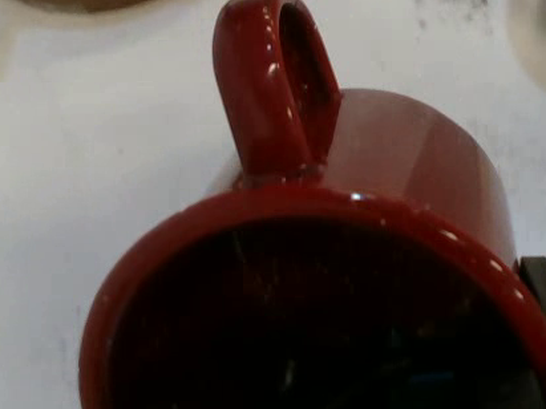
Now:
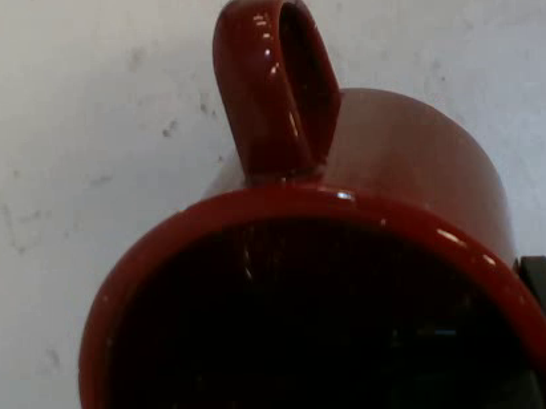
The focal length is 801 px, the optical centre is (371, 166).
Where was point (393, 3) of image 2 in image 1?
hidden
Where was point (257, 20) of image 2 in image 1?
moved
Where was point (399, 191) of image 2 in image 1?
moved
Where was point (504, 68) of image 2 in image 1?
out of view
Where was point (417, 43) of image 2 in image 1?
hidden
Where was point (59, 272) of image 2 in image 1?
out of view
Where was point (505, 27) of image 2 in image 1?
out of view
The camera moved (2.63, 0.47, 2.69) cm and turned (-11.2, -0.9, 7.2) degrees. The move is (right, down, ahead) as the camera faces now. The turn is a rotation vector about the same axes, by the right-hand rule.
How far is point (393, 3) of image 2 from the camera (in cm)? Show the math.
Match in image 1: hidden, so can't triangulate
Estimated depth ≈ 30.0 cm
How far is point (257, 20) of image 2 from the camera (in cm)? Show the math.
Match in image 1: it moved, so can't triangulate
Estimated depth ≈ 13.9 cm
